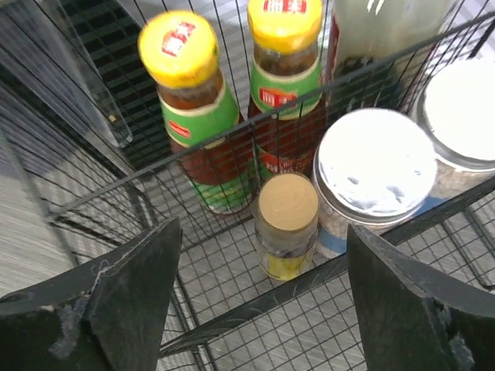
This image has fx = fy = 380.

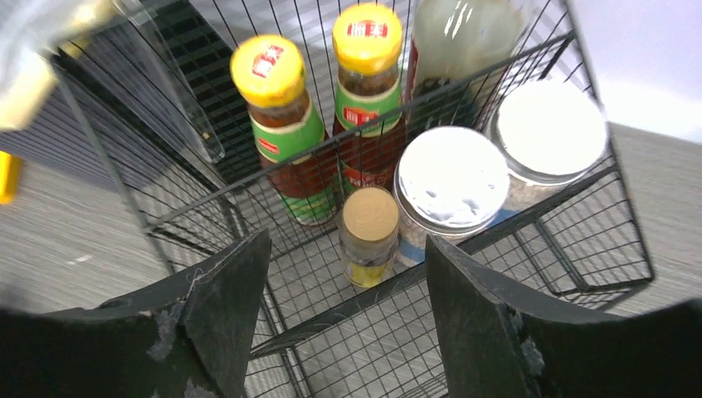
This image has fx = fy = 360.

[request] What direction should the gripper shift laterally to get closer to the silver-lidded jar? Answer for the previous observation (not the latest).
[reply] right
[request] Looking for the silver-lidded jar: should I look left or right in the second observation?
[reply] right
